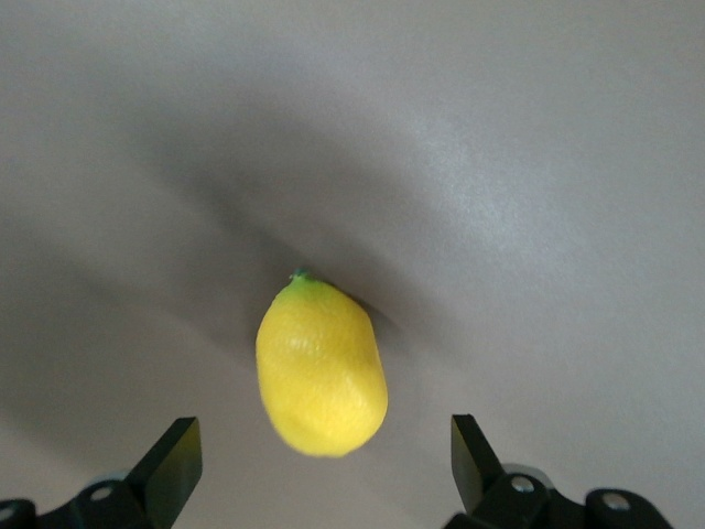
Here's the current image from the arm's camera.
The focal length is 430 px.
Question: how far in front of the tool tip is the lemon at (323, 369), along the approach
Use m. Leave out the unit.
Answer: 0.024

